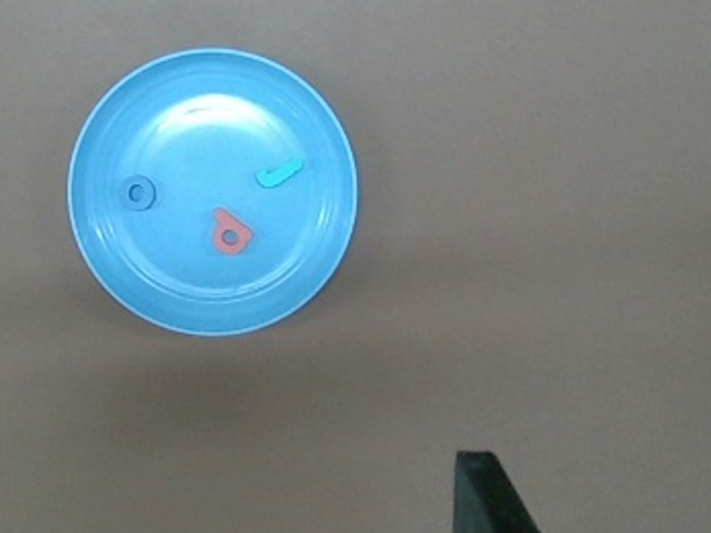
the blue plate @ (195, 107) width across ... 19.6 cm
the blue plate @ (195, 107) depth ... 55.3 cm
